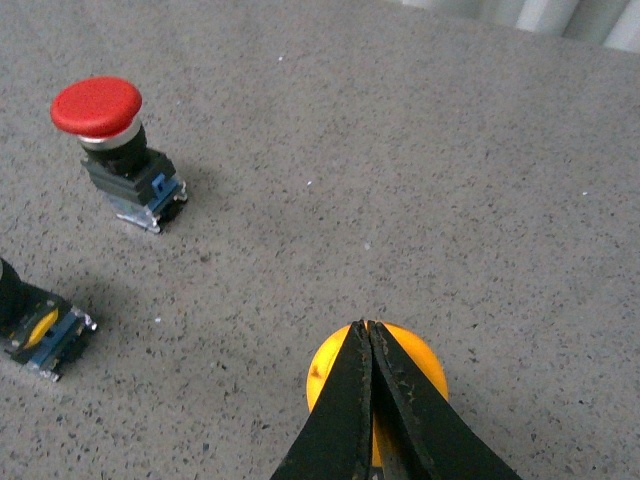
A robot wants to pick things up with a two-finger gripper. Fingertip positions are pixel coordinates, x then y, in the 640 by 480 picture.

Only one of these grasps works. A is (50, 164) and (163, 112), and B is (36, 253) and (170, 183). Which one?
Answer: A

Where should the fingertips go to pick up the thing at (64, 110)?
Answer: [[32, 195], [183, 106]]

